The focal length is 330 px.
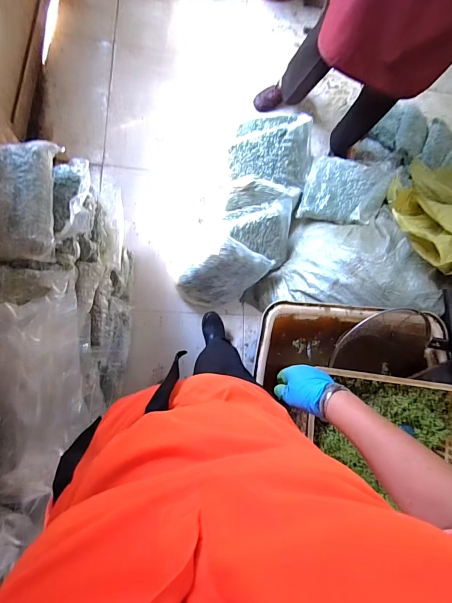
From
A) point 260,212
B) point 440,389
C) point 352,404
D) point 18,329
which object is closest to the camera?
point 352,404

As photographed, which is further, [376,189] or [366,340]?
[376,189]

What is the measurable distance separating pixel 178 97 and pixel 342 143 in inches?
29.98

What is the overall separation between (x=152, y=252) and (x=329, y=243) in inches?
26.51

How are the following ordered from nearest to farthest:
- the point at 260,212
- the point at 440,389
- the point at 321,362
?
1. the point at 440,389
2. the point at 321,362
3. the point at 260,212

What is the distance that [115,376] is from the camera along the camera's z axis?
1.101m

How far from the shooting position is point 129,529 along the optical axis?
0.196 meters

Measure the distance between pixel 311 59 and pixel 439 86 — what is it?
96.9 cm

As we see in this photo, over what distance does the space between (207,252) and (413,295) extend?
2.428 feet

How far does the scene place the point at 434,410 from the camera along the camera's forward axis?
810 mm

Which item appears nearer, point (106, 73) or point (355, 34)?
point (355, 34)

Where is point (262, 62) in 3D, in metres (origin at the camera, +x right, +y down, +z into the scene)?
(0.174, -1.144, 1.580)

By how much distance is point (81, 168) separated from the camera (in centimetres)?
78.0

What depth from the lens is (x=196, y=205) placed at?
4.431 ft

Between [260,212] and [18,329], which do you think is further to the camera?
[260,212]

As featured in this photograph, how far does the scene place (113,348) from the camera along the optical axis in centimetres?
112.1

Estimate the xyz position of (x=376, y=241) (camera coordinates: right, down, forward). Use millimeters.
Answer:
(512, -205, 1124)

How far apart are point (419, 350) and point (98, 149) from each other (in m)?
1.400

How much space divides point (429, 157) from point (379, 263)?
76.4cm

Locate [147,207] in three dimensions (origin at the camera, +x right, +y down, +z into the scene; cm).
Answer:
(-32.2, -38.3, 134.6)

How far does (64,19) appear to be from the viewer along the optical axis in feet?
4.894

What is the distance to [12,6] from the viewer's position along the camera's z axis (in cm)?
118.3

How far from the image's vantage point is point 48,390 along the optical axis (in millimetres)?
543
